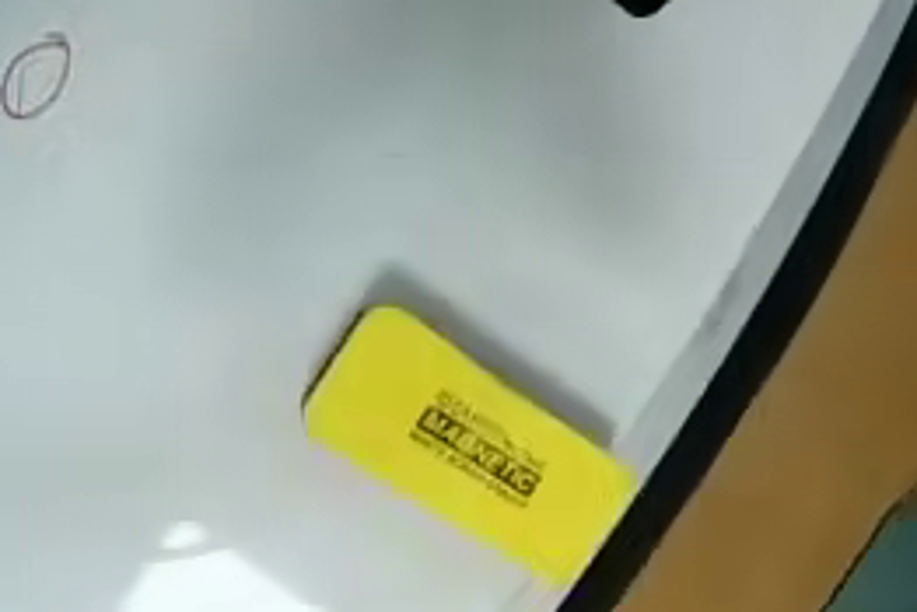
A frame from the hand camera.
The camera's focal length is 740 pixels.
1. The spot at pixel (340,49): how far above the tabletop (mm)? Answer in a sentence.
The spot at pixel (340,49) is 0 millimeters above the tabletop.
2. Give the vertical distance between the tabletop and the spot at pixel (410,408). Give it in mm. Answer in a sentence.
Relative to the tabletop, the height of the spot at pixel (410,408) is 25 millimeters.
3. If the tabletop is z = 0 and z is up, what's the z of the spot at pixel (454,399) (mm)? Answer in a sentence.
Measured up from the tabletop, the spot at pixel (454,399) is at 26 millimeters.
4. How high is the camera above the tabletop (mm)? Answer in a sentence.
The camera is 253 millimeters above the tabletop.
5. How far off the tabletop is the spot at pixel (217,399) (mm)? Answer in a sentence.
Measured up from the tabletop, the spot at pixel (217,399) is at 0 millimeters.
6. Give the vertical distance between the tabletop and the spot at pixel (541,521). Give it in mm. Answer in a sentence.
Measured up from the tabletop, the spot at pixel (541,521) is at 25 millimeters.
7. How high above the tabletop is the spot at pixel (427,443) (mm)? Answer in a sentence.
The spot at pixel (427,443) is 25 millimeters above the tabletop.
